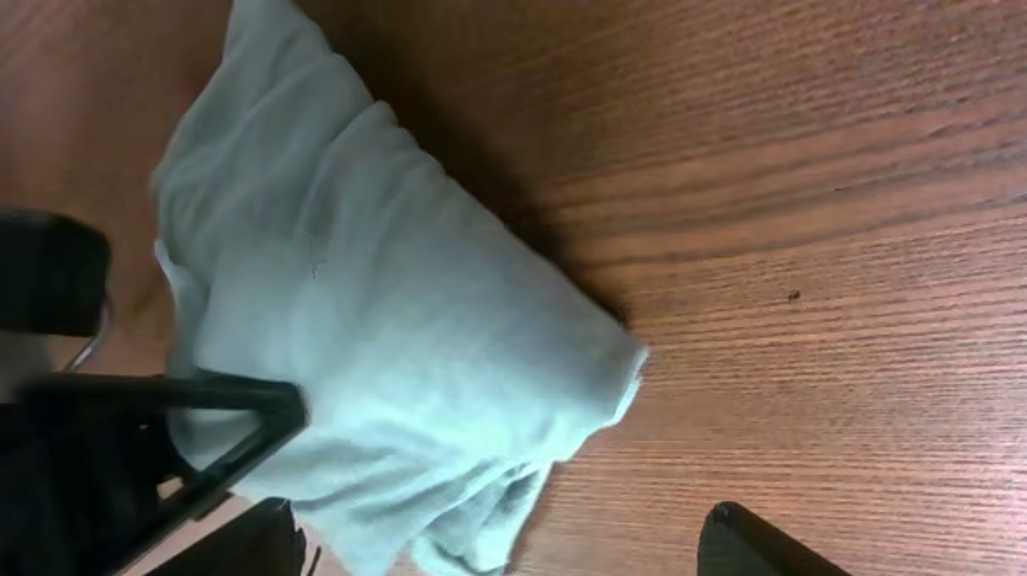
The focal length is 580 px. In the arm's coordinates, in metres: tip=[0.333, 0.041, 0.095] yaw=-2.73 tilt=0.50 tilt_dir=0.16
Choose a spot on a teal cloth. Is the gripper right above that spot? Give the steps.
Teal cloth: at (363, 292)
Going straight down, the gripper lands at: (654, 339)
Offset right in the image: about -0.081 m
Offset up in the image: about 0.015 m
Image right, in the arm's axes = (cos(yaw), sin(yaw)) = (cos(-2.73), sin(-2.73)) = (-0.916, -0.400)
Image up, in the arm's axes = (-sin(yaw), cos(yaw)) = (0.400, -0.916)
Move = offset right * image right + offset up * image up = -0.081 * (-0.916, -0.400) + 0.015 * (0.400, -0.916) = (0.080, 0.019) m
New position = tip + move = (0.333, 0.041) + (0.080, 0.019) = (0.413, 0.060) m
Distance to move = sqrt(0.080^2 + 0.019^2) = 0.082 m
Lined up (within 0.02 m)? 0.082 >= 0.02, so no
